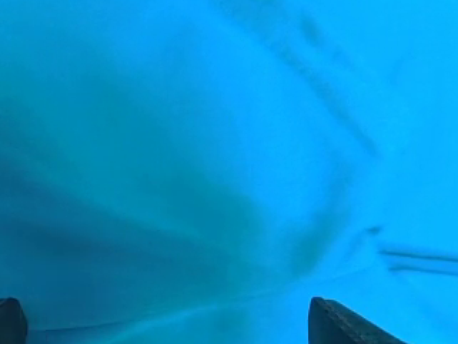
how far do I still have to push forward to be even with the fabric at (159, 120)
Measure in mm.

46

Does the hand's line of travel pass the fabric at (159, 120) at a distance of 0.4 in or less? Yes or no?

no

